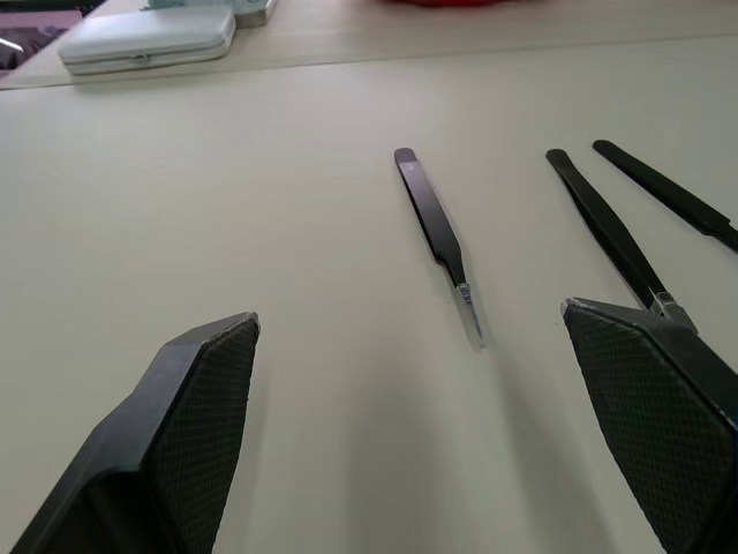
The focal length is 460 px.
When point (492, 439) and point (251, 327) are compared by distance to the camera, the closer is point (251, 327).
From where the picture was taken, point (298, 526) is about 104 millimeters away.
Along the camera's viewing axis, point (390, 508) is 109 millimeters out.
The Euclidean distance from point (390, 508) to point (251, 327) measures 55 millimeters.
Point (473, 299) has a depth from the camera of 155 millimeters.
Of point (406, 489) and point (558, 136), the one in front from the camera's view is point (406, 489).
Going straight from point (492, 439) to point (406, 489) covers 27 millimeters.
